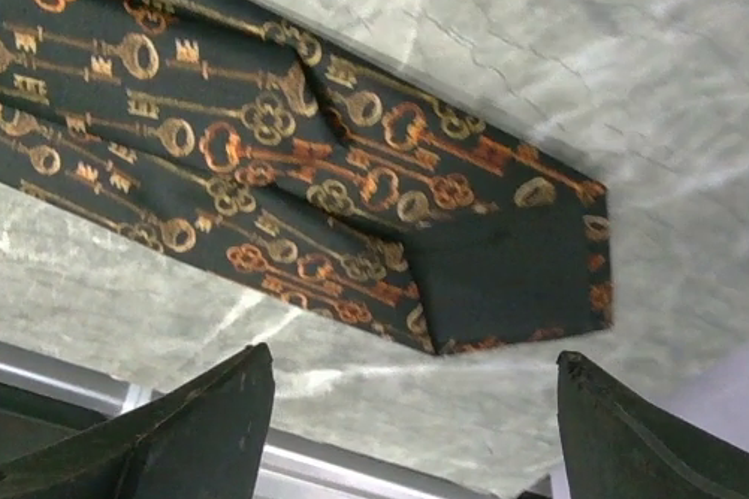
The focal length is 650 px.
Q1. What advance is still needed to bring the fingertips level with the fabric at pixel (24,48), in centimetres? No need to be exact. Format: JSON
A1. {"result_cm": 4}

Q2. How far does the fabric at pixel (24,48) sit to either side of the jaws, in centimetres? No need to be exact. Format: JSON Count right as positive.
A2. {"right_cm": -8}

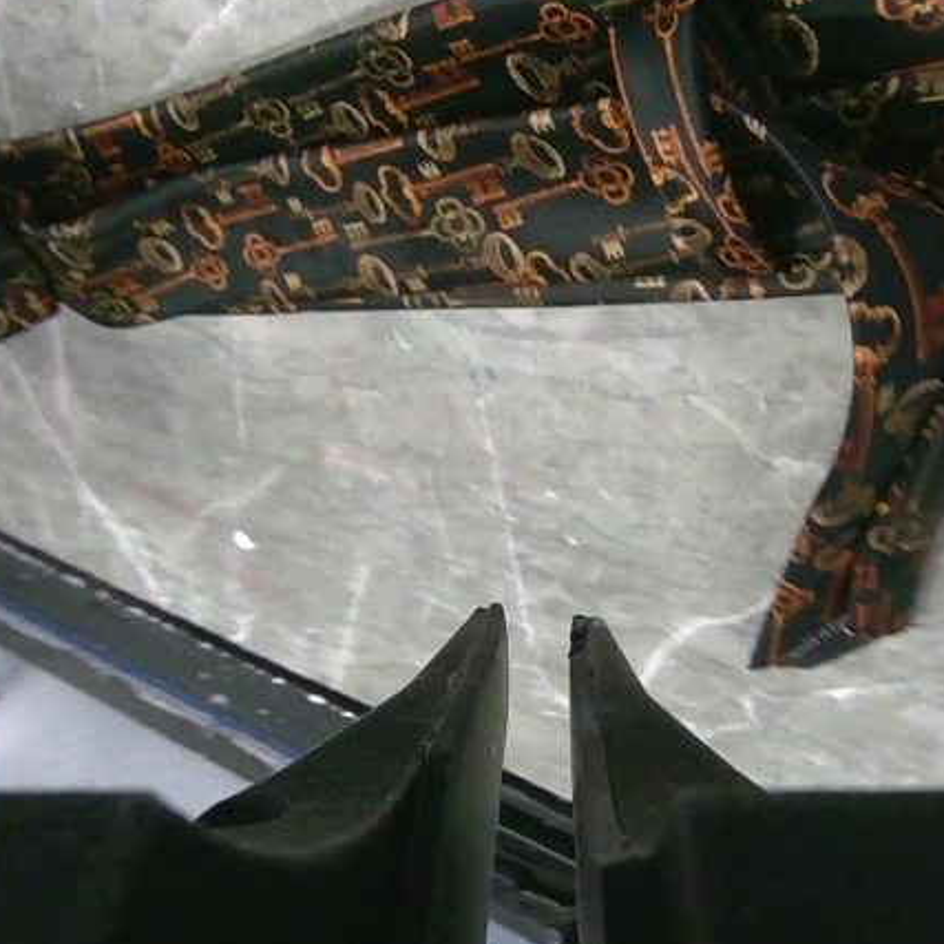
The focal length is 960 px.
Q3. What advance is still needed to bring the fingertips level with the fabric at pixel (922,151), in centimetres? No need to be exact. Format: JSON
A3. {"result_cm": 5}

Q4. How far does the fabric at pixel (922,151) sit to either side of the jaws, in centimetres? No need to be exact. Format: JSON Positive means right.
A4. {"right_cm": 6}

